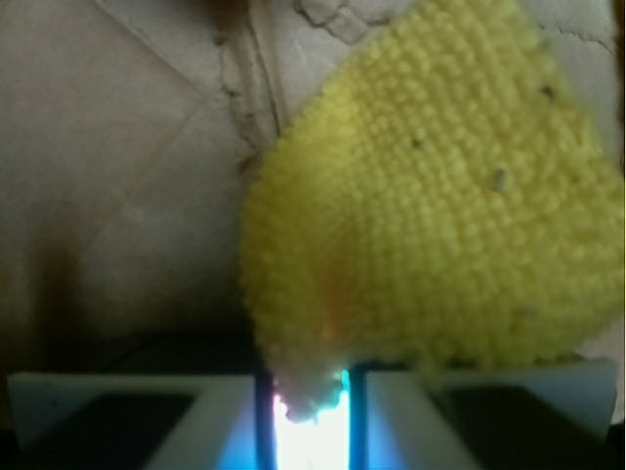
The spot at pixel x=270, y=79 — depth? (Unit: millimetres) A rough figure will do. 58 millimetres
